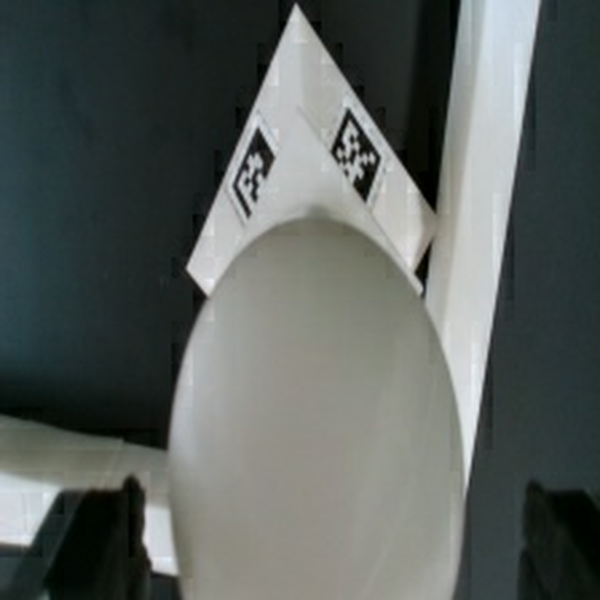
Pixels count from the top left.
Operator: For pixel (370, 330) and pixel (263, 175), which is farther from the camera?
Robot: Measured from the camera, the farther of pixel (370, 330) and pixel (263, 175) is pixel (263, 175).
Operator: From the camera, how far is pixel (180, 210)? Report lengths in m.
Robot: The camera is separated from pixel (180, 210) by 0.207 m.
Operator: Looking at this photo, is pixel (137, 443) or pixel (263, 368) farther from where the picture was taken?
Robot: Depth comparison of pixel (137, 443) and pixel (263, 368): the farther is pixel (137, 443).
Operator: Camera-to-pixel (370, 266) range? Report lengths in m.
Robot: In camera coordinates, pixel (370, 266) has a depth of 0.089 m.
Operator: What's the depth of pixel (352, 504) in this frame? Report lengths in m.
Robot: From the viewpoint of this photo, pixel (352, 504) is 0.088 m away.
